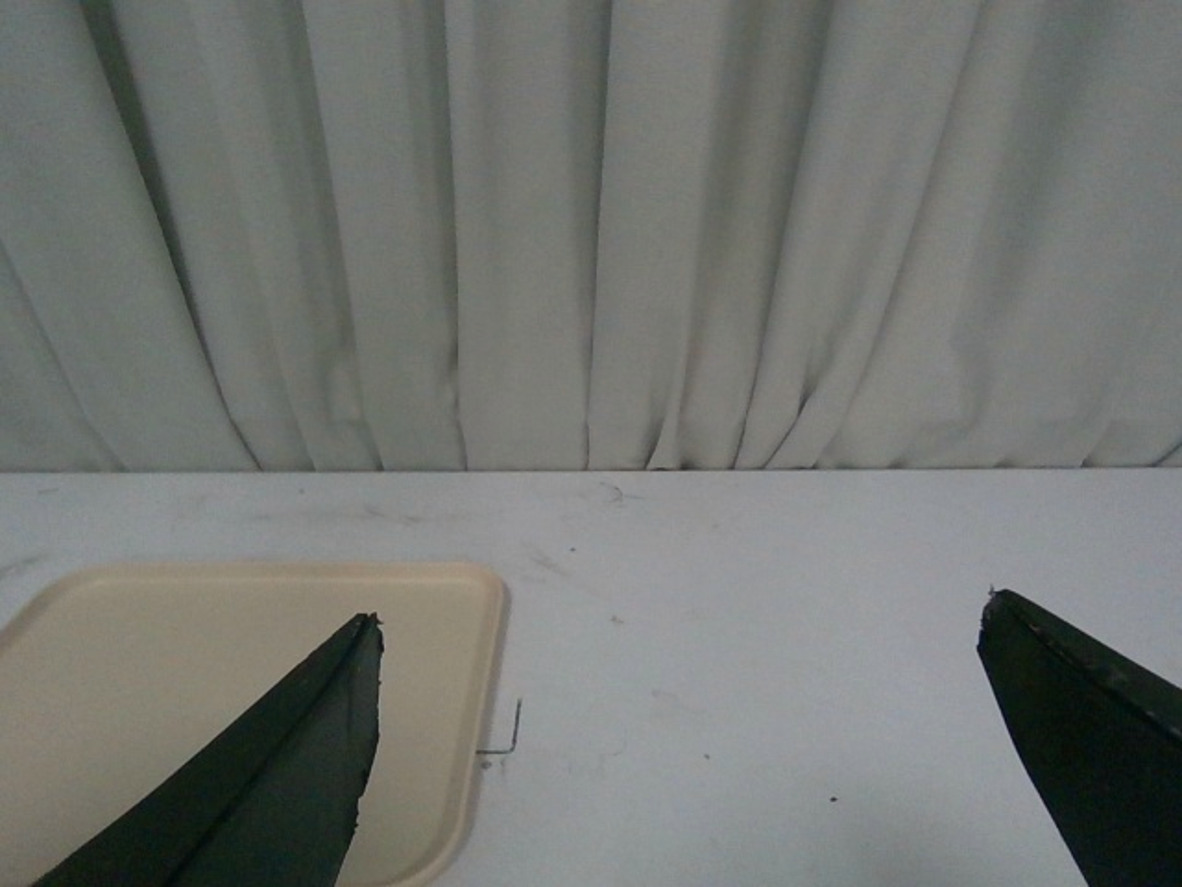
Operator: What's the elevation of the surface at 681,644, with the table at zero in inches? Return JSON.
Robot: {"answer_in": 0.0}
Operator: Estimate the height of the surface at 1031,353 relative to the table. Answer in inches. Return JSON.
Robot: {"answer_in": 4.7}
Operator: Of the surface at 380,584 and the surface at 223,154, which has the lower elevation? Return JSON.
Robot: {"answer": "surface at 380,584"}
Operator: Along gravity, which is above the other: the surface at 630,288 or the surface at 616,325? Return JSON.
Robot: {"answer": "surface at 630,288"}
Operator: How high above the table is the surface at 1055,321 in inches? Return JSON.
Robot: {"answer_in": 5.7}
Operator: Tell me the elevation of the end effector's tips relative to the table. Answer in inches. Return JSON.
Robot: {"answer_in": 10.5}
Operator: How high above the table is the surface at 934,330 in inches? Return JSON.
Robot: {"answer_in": 5.4}
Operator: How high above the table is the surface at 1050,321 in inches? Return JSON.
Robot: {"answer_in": 5.7}
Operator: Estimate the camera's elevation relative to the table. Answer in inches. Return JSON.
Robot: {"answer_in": 13.3}
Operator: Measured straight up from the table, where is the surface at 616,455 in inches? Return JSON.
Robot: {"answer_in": 0.8}
